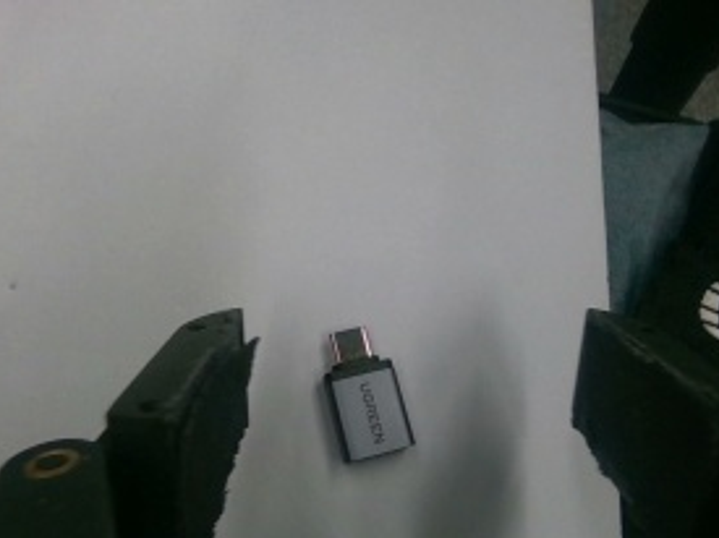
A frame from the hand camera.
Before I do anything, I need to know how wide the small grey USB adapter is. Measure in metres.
0.014 m
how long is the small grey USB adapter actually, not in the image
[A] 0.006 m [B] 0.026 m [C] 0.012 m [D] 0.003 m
B
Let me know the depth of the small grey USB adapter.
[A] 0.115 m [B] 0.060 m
A
